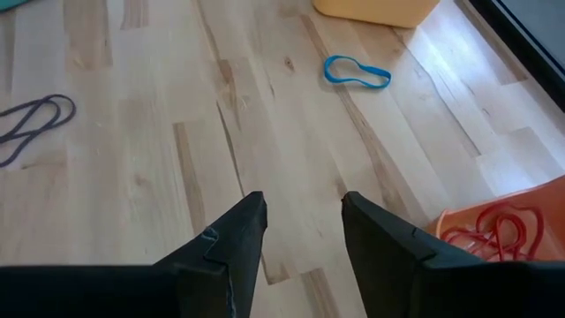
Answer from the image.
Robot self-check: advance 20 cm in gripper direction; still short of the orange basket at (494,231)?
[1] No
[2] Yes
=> [1] No
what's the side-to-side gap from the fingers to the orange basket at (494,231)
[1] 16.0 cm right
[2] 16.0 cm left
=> [1] 16.0 cm right
